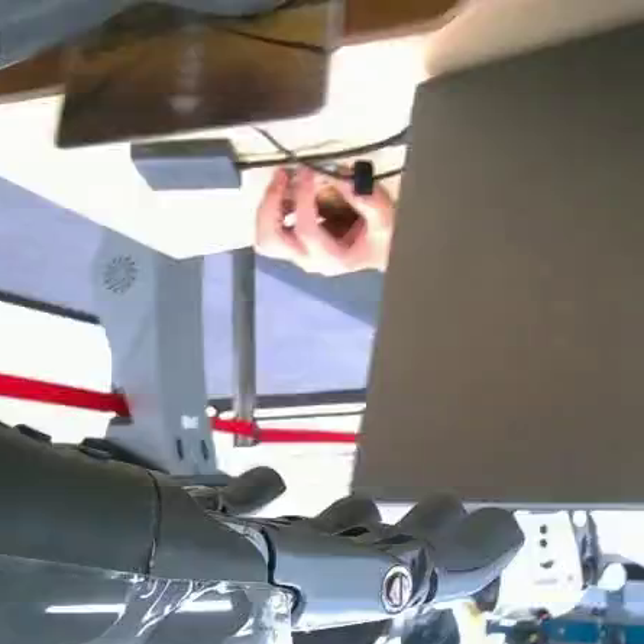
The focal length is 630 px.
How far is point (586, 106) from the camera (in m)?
0.294
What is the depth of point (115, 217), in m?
0.535
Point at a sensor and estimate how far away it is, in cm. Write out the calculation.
Pixel: (181, 161)
Edge pixels: (135, 166), (235, 163)
Size in the image = sqrt((235 - 135)**2 + (166 - 163)**2) = 100 px
Physical size ~ 6.7 cm
Depth = focal length * physical size / size in the image = 630 * 6.7 / 100 = 42.2 cm
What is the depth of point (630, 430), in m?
0.207
